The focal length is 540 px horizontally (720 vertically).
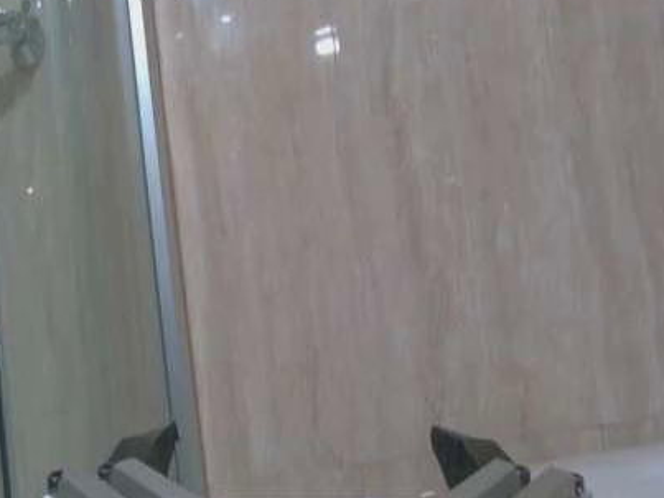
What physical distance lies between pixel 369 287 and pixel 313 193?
0.13 metres

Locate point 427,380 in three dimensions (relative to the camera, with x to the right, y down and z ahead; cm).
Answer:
(12.9, 13.8, 74.7)

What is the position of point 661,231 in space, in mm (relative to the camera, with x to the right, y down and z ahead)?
(430, -16, 737)

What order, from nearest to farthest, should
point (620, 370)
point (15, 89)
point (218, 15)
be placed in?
point (15, 89)
point (620, 370)
point (218, 15)

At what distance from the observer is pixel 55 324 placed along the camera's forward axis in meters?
0.53

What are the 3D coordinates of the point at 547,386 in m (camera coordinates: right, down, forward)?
(0.284, 0.139, 0.731)

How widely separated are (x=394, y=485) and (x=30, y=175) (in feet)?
1.77

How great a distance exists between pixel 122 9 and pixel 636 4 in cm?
74.5

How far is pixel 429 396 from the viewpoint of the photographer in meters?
0.74

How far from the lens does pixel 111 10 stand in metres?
0.80

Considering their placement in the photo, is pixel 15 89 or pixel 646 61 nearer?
pixel 15 89

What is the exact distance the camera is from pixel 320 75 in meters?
0.81

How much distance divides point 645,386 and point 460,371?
0.23 m

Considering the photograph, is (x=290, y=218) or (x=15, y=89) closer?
(x=15, y=89)

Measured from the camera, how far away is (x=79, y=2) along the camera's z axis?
700 millimetres

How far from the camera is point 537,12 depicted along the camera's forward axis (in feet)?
2.59

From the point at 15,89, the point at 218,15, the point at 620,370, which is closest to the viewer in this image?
the point at 15,89

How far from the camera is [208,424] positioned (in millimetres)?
767

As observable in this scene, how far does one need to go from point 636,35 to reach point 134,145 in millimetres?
723

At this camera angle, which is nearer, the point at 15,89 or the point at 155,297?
the point at 15,89

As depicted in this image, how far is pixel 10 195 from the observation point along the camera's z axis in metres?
0.47

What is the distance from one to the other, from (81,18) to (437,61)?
1.644ft

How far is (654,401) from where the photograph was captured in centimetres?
71.2
